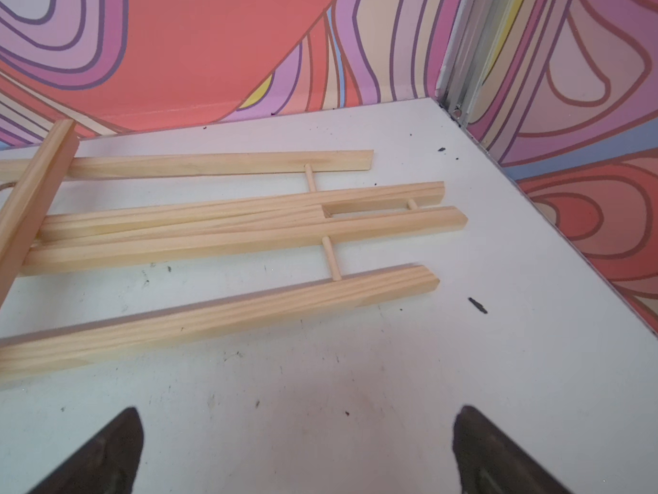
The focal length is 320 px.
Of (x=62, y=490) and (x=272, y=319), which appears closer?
(x=62, y=490)

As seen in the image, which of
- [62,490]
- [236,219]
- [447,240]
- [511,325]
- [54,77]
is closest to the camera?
[62,490]

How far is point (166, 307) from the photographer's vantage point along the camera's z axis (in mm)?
215

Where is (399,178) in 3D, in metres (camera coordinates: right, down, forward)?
(0.065, -0.062, 0.313)

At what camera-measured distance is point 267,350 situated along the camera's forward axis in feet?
0.66

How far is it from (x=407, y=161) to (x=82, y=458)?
0.32 metres

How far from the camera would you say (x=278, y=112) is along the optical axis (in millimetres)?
408

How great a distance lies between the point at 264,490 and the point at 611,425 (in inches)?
7.35

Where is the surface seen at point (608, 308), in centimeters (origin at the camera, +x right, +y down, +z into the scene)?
(18.7, 3.8, 23.4)

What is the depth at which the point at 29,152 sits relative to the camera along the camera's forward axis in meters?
0.31

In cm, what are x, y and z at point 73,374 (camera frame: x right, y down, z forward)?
(-15.5, 7.2, 18.3)

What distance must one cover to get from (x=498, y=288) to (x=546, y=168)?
0.18 meters

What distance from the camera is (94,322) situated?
205mm

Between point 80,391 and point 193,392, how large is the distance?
6.7cm

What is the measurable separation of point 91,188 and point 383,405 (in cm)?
30.5

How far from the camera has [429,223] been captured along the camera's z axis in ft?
0.86

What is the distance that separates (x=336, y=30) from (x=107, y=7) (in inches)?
9.23

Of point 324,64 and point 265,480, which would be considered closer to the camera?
point 265,480

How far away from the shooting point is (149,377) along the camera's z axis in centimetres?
18.6

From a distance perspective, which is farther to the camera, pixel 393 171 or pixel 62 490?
pixel 393 171

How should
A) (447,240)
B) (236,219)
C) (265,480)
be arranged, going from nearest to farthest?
(265,480) < (236,219) < (447,240)

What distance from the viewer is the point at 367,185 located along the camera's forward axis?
0.30m

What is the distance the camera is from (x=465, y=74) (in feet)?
1.35
